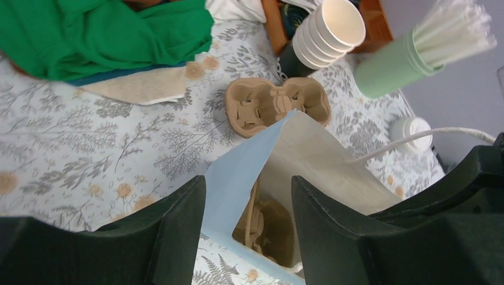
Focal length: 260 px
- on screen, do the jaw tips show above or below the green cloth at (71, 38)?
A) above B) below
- B)
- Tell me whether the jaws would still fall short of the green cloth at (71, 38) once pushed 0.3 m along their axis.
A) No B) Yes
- A)
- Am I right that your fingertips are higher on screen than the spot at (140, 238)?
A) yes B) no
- A)
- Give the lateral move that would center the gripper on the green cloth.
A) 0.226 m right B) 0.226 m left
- B)
